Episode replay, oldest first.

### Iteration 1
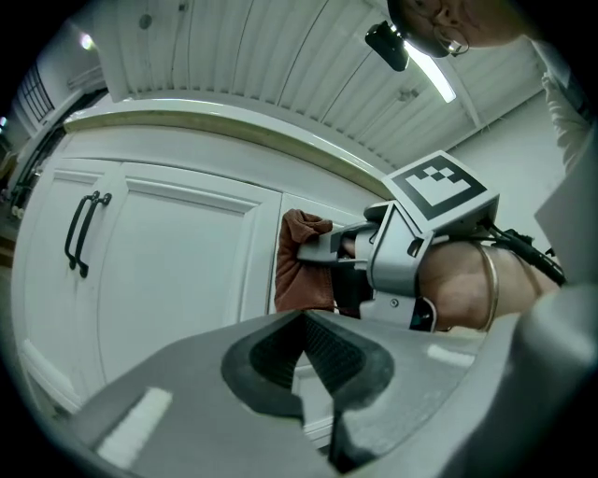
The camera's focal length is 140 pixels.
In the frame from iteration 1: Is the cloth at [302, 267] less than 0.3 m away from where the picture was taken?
yes


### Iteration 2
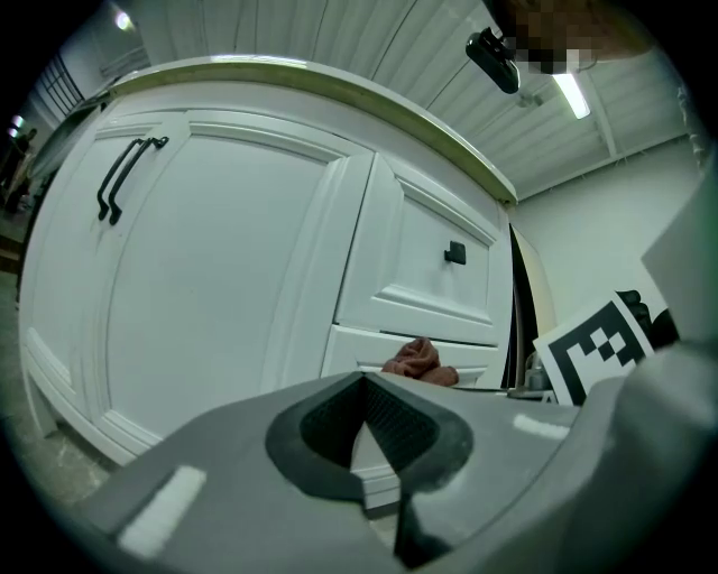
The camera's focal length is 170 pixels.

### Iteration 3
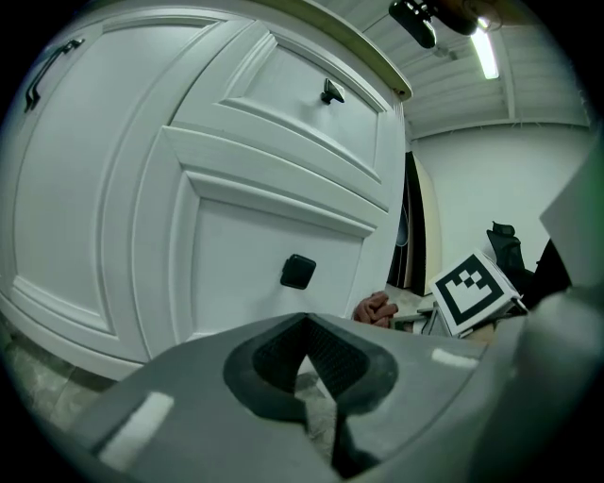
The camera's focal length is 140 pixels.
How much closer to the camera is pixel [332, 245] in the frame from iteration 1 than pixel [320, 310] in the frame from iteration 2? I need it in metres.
0.022 m

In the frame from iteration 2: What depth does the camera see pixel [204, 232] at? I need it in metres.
0.122 m

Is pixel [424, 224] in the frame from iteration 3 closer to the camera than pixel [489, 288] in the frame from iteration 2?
no

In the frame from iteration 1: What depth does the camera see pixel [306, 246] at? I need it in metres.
0.153 m

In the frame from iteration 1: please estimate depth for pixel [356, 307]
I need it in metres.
0.125 m

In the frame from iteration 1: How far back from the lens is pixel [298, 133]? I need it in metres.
0.232 m

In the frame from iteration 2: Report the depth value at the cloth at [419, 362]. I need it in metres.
0.139 m

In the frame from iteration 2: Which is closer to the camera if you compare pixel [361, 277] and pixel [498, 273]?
pixel [361, 277]

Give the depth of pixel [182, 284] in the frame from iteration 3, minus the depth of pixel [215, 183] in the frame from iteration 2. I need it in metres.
-0.036 m

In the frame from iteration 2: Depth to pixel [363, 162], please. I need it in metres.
0.182 m

